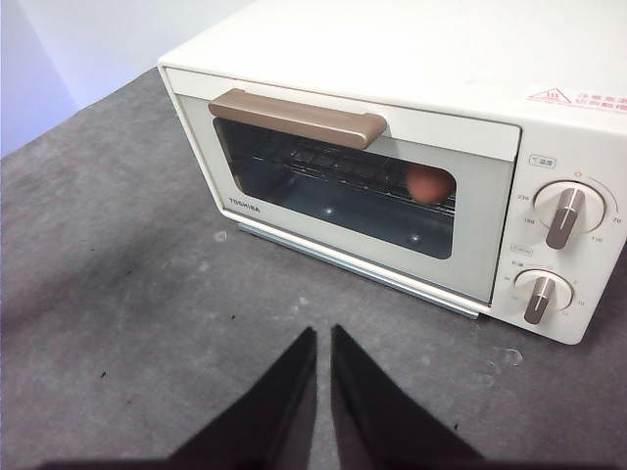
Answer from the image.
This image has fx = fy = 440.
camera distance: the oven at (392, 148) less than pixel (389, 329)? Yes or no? Yes.
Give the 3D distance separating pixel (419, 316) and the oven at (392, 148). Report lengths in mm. Best guess: 168 mm.
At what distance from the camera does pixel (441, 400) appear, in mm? It's roughly 336 mm from the lens.
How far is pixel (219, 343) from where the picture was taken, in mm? Maybe 403 mm.
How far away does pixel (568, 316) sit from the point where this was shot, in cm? Roughly 30.6 cm.
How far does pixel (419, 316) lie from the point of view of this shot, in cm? That's 39.3 cm.
